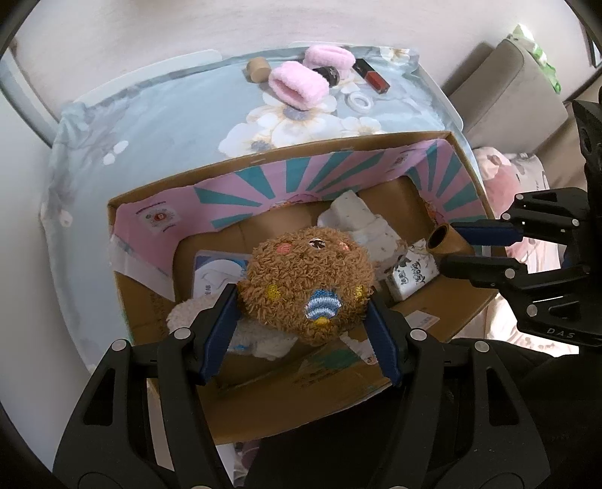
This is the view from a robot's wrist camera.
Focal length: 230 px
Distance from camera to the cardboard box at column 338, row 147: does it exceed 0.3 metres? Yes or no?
No.
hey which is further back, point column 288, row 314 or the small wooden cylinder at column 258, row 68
The small wooden cylinder at column 258, row 68 is deeper.
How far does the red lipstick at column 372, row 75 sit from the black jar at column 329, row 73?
approx 0.092 metres
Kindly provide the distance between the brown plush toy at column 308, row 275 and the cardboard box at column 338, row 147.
Best guess: 0.110 metres.
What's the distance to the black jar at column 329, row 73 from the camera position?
That's 0.275 metres.
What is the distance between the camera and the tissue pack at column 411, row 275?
The depth is 0.224 metres.
